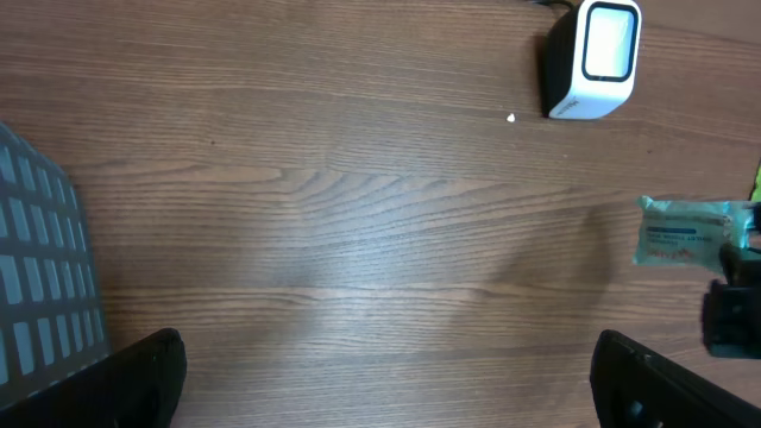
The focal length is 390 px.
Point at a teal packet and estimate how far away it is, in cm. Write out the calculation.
Position in the image: (687, 227)
Opposite edges: (692, 264), (695, 202)
Size in pixels = √((695 - 692)² + (264 - 202)²) = 62 px
Actual size ≈ 6.0 cm
Distance from the camera = focal length × actual size / size in pixels = 390 × 6.0 / 62 = 37.7 cm
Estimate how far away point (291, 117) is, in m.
0.420
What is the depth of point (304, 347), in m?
0.389
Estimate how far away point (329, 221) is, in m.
0.413
